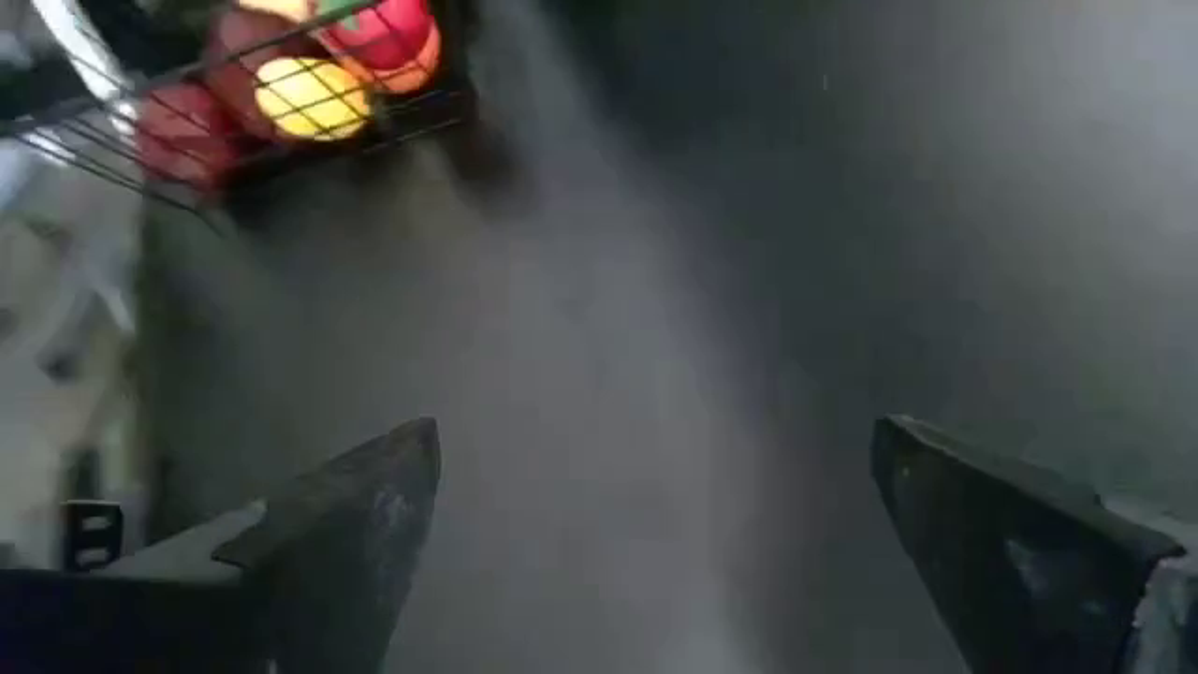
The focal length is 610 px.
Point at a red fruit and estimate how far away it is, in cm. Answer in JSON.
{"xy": [184, 128], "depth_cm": 40.7}
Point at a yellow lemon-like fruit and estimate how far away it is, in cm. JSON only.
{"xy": [309, 94], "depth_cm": 38.7}
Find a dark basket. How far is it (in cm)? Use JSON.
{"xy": [206, 175], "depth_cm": 43.8}
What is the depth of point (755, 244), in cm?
35.1
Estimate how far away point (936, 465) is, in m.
0.09
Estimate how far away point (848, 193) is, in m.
0.35
